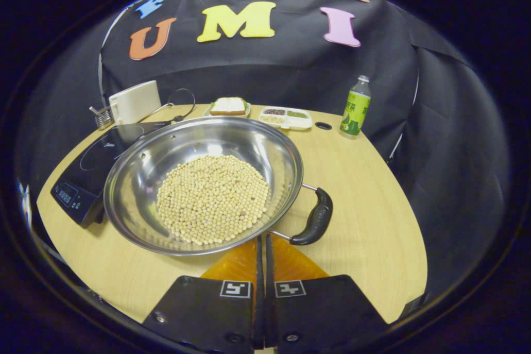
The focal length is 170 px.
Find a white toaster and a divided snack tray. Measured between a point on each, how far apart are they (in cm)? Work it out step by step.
White toaster: at (135, 101), depth ≈ 42.6 cm
Divided snack tray: at (286, 117), depth ≈ 48.1 cm
Gap across the image ≈ 55.8 cm
Depth gap = 48.1 − 42.6 = 5.5 cm
Distance = √(gap across the image² + depth gap²) = √(55.8² + 5.5²) = 56.1 cm
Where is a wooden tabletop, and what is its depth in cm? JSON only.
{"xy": [374, 225], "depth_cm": 20.6}
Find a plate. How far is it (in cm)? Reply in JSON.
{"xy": [247, 112], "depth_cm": 50.3}
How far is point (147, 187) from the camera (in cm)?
21.7
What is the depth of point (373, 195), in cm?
25.6
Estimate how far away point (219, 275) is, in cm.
8.1
